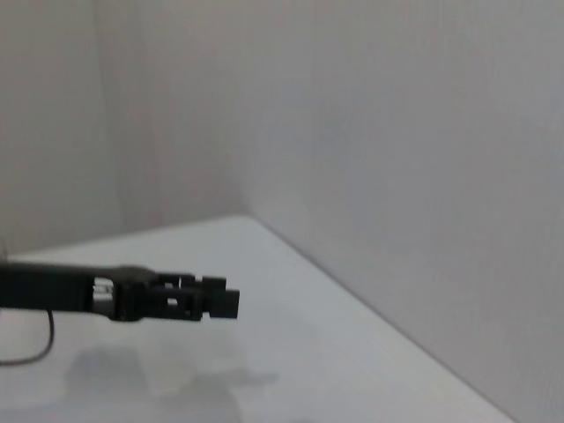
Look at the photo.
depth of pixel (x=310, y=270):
24 in
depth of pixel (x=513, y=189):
15 in
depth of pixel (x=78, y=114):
50 in
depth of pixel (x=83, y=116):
50 in
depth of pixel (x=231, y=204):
32 in
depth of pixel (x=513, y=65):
14 in
